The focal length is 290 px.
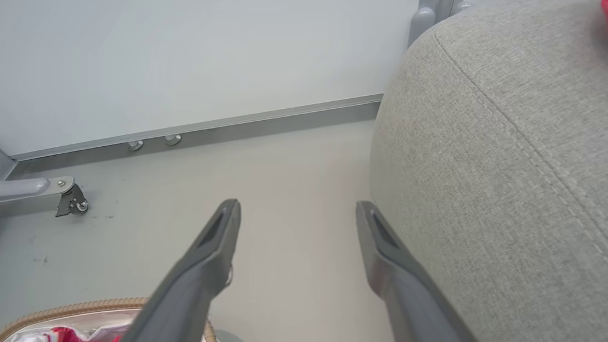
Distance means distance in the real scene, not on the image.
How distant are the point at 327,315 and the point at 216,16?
0.507 metres

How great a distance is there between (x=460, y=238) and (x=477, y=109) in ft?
0.286

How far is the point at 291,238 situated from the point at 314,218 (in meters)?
0.057

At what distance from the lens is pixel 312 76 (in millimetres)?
581

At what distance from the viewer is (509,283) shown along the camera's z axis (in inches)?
6.08

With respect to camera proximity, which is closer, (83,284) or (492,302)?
(492,302)

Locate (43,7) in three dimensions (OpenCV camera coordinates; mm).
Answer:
(-418, -265, 435)

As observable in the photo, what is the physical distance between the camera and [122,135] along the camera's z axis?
636 millimetres

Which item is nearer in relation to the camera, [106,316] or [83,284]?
[106,316]

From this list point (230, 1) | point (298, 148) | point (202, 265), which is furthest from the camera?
point (298, 148)

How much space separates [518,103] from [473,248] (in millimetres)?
93

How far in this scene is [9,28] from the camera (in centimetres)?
44.8

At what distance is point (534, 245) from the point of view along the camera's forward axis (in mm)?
148

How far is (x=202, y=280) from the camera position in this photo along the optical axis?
76mm

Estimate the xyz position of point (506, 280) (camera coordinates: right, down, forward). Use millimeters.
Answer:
(108, 59, 156)

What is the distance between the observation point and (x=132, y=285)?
0.476m

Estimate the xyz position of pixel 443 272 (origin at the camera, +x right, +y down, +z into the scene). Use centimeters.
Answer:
(9.9, 7.2, 20.7)

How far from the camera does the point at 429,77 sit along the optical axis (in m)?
0.249

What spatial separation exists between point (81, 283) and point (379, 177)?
21.57 inches

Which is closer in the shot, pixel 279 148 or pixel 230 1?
pixel 230 1

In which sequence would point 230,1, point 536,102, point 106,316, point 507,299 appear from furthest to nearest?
point 230,1
point 106,316
point 536,102
point 507,299

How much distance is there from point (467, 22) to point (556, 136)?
0.143 meters

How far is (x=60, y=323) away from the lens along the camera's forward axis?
0.310 m
